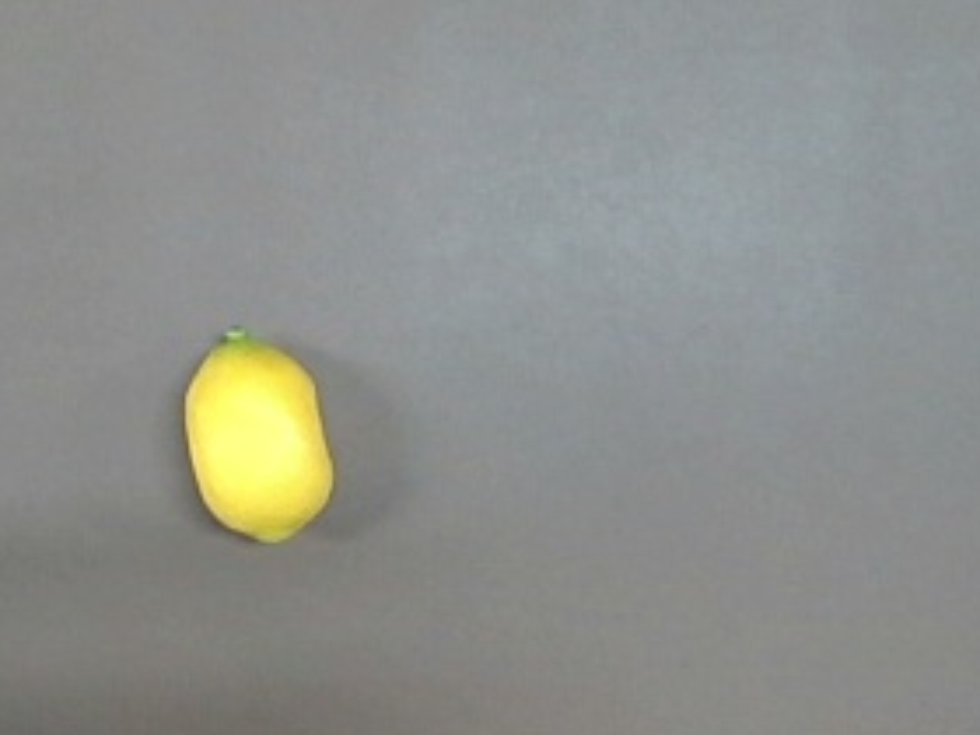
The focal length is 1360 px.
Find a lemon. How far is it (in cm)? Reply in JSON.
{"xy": [250, 400], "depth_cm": 56.5}
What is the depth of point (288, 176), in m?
0.607
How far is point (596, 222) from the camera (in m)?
0.610
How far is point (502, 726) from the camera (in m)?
0.634
